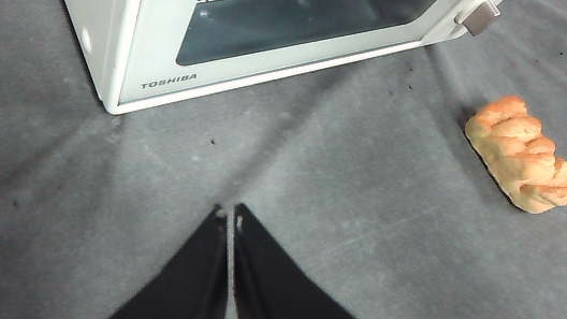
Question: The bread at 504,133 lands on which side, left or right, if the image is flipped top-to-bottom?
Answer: right

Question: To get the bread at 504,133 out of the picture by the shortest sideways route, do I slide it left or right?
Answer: right

